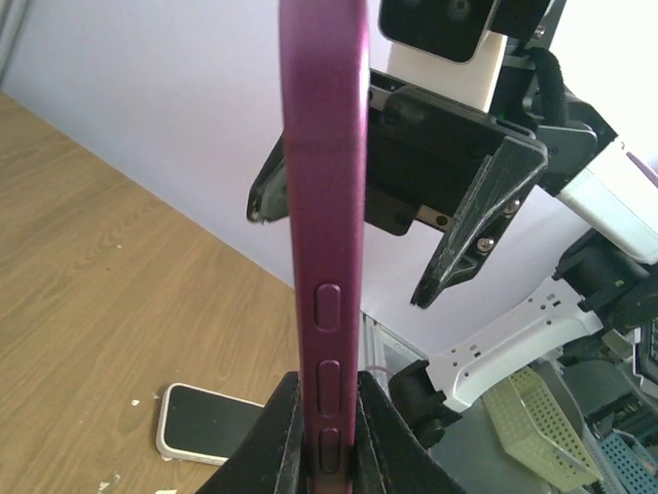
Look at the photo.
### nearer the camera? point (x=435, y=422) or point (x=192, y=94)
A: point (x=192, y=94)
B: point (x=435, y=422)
B

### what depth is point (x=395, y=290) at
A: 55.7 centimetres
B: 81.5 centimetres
B

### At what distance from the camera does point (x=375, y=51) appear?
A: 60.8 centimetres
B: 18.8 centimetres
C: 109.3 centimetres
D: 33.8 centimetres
A

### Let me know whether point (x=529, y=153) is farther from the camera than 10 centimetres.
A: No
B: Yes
B

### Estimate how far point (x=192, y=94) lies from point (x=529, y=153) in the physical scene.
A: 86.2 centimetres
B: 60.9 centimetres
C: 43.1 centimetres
B

